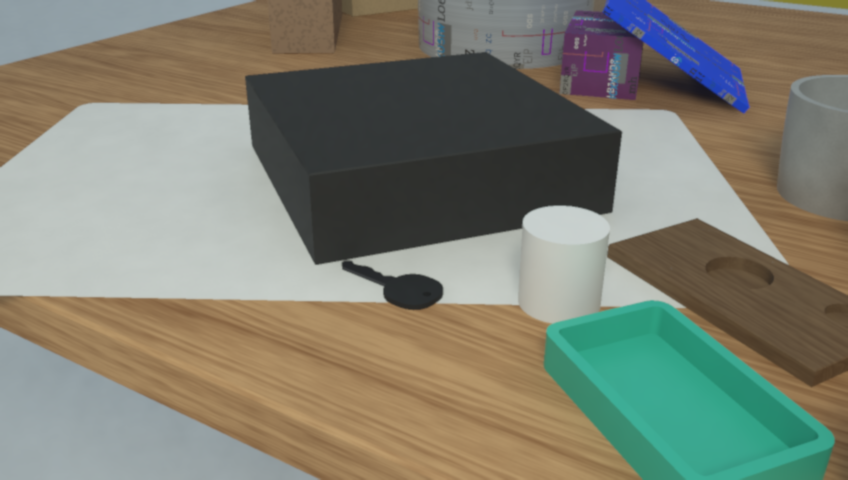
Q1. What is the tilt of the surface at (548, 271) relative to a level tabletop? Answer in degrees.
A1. 90

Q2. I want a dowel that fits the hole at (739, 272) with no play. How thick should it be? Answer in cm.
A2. 3.1

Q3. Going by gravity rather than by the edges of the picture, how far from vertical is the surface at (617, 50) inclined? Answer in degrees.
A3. 0

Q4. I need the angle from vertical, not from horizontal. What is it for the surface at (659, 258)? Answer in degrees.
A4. 90

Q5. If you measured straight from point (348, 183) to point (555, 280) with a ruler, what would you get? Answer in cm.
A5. 11.1

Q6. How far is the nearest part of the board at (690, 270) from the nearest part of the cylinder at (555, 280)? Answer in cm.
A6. 2.9

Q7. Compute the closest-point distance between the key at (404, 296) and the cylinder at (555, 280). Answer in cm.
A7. 3.5

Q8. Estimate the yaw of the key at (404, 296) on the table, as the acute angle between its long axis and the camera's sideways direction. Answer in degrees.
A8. 37

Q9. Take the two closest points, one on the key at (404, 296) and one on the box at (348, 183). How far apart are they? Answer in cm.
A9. 0.4

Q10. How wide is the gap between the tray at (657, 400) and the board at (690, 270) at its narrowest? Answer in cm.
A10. 2.6

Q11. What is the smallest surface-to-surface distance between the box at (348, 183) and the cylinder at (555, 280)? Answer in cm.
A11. 5.3

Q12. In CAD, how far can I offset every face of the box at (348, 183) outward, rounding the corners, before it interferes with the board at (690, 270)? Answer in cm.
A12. 3.8

